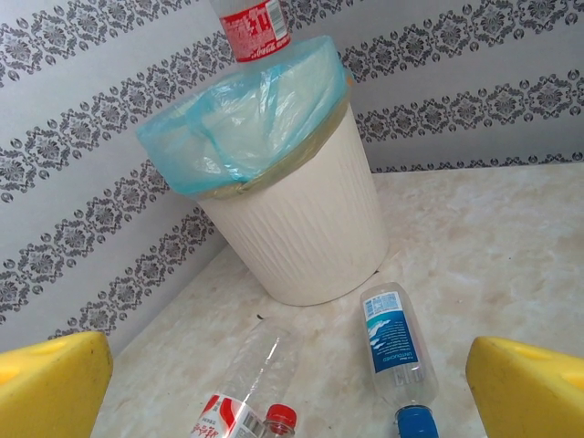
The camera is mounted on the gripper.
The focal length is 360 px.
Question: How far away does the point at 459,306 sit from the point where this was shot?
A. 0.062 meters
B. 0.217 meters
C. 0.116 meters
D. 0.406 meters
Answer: D. 0.406 meters

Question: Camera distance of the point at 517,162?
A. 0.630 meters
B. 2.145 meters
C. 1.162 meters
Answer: A. 0.630 meters

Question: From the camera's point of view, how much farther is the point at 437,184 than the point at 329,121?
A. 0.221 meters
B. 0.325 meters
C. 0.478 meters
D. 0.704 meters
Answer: A. 0.221 meters

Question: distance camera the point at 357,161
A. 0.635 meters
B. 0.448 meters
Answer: B. 0.448 meters

